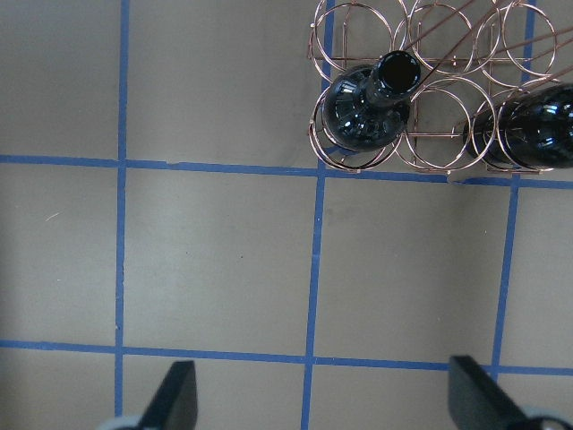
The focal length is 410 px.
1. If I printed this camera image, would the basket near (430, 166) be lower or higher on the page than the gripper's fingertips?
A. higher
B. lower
A
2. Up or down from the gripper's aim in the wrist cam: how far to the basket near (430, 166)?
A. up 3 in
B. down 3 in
A
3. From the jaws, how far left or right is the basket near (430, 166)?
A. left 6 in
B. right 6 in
B
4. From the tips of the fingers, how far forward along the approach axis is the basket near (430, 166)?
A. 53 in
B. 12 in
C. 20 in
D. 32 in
B
